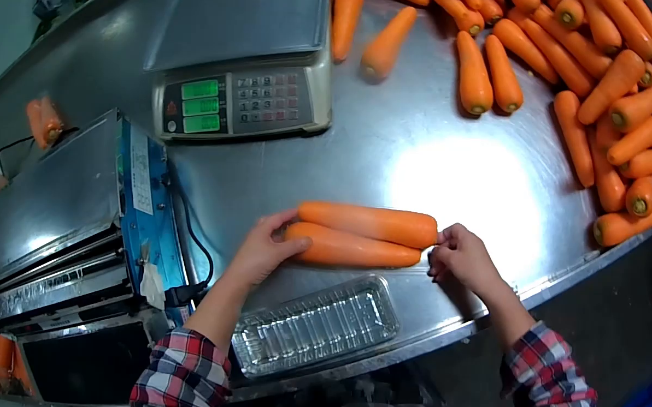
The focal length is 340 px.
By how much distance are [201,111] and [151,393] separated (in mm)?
445

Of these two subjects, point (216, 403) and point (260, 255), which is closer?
point (216, 403)

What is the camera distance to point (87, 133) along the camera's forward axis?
413 mm

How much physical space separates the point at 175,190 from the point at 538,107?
0.686 metres

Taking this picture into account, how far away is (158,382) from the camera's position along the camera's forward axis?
27.9 centimetres

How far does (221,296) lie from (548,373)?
392 millimetres

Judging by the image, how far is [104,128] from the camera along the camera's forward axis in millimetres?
410

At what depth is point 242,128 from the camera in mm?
545

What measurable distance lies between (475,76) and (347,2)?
0.913 feet

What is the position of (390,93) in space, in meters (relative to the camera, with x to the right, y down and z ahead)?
(0.110, -0.192, 0.560)

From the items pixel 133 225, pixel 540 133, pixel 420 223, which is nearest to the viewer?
pixel 133 225

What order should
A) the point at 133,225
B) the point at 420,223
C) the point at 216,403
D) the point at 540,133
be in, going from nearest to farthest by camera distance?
the point at 216,403
the point at 133,225
the point at 420,223
the point at 540,133

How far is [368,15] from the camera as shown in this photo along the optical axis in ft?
2.059

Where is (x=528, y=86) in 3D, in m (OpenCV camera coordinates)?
(0.383, -0.228, 0.533)

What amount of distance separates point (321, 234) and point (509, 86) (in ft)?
1.355

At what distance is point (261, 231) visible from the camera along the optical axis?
1.459 ft

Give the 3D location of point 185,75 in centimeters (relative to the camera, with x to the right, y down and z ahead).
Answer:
(-25.0, -21.7, 52.0)

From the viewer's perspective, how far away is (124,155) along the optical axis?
42.4cm

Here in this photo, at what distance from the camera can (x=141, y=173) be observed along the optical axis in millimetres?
460

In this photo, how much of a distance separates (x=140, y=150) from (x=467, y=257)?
508 millimetres

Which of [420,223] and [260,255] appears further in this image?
[420,223]

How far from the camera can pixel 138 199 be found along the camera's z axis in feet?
1.433

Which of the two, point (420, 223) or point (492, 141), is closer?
point (420, 223)
